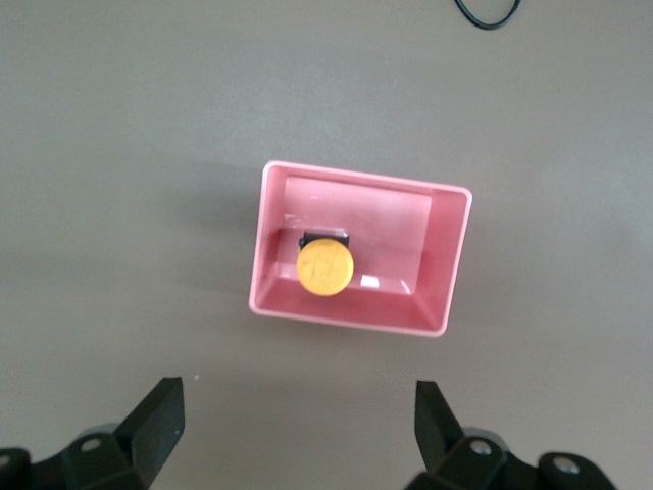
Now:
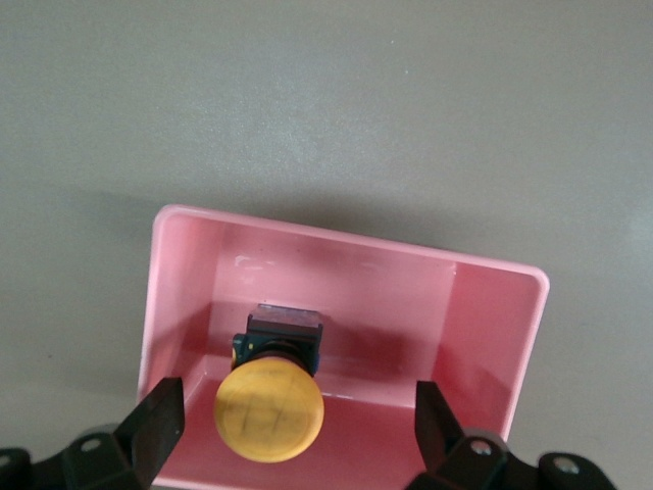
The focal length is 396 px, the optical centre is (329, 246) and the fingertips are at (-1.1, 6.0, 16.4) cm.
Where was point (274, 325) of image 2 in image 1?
[321, 234]
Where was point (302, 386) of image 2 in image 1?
[342, 250]
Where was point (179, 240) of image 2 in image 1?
[272, 182]
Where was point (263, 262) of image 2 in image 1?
[311, 204]
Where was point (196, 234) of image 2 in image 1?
[279, 179]
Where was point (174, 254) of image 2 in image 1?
[271, 189]
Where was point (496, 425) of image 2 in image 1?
[448, 281]
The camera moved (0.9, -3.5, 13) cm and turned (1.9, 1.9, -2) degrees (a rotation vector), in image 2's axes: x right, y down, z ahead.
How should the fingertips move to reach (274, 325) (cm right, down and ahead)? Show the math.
In image 1: (321, 234)
Lens distortion: small
Corrected for the turn = (321, 234) rotated by (-1.9, -1.9, 2) degrees = (308, 247)
Parallax in y = 247 − 325 = -78 px
Pixels from centre = 247 − 246 = 1 px
Depth = (focal length × move down − pixels from centre × move ahead) ÷ parallax = (396 × (-3.5) − 1 × 13) ÷ (-78) = (-1386 − 13) ÷ (-78) = -1399 ÷ (-78) = 17.9 cm
Right of the camera = (x − centre x) × depth ÷ focal length = (274 − 329) × 17.9 ÷ 396 = -2.5 cm
Down from the camera = (y − centre y) × depth ÷ focal length = (325 − 246) × 17.9 ÷ 396 = 3.6 cm
From the fingertips = (right, down, depth) − fingertips = (-2.5, 3.6, 17.9) − (-1.1, 6.0, 16.4) = (-1.4, -2.4, 1.5) cm
If I closed now, would that point be between the fingertips? no
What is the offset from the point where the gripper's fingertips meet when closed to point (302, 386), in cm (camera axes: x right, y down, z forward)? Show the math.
In image 1: (342, 250)
Lens distortion: small
Corrected for the turn = (342, 250) rotated by (-1.9, -1.9, 2) degrees = (328, 263)
Parallax in y = 263 − 386 = -123 px
Pixels from centre = 263 − 246 = 17 px
Depth = (focal length × move down − pixels from centre × move ahead) ÷ parallax = (396 × (-3.5) − 17 × 13) ÷ (-123) = (-1386 − 221) ÷ (-123) = -1607 ÷ (-123) = 13.1 cm
Right of the camera = (x − centre x) × depth ÷ focal length = (302 − 329) × 13.1 ÷ 396 = -0.9 cm
Down from the camera = (y − centre y) × depth ÷ focal length = (386 − 246) × 13.1 ÷ 396 = 4.6 cm
From the fingertips = (right, down, depth) − fingertips = (-0.9, 4.6, 13.1) − (-1.1, 6.0, 16.4) = (0.2, -1.4, -3.3) cm
If I closed now, would that point be between the fingertips? maybe
